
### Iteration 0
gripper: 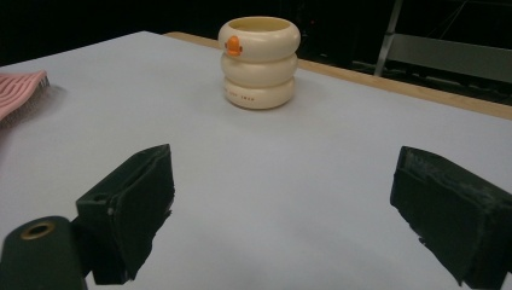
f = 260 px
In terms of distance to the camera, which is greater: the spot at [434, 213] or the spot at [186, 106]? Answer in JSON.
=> {"result": "spot at [186, 106]"}
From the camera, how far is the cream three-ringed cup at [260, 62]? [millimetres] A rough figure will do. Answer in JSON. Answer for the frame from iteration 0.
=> {"result_mm": 308}
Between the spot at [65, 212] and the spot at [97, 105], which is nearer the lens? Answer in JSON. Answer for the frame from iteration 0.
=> {"result": "spot at [65, 212]"}

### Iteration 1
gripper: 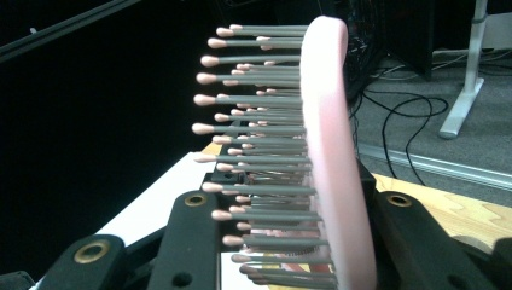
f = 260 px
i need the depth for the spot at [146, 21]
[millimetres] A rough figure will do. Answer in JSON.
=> {"result_mm": 1105}
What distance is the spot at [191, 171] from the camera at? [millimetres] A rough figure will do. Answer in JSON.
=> {"result_mm": 581}
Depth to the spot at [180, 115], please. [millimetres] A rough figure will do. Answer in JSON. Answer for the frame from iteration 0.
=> {"result_mm": 341}
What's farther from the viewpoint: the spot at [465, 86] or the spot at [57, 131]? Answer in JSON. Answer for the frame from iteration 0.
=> {"result": "spot at [465, 86]"}
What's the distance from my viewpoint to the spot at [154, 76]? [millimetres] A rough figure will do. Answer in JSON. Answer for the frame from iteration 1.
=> {"result_mm": 1172}
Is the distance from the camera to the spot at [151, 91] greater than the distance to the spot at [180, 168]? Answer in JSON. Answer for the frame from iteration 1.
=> {"result": true}
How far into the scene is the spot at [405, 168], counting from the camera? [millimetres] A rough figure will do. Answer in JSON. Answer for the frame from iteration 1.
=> {"result_mm": 1143}
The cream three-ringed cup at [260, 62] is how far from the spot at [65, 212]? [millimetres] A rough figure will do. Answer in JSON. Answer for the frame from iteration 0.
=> {"result_mm": 242}
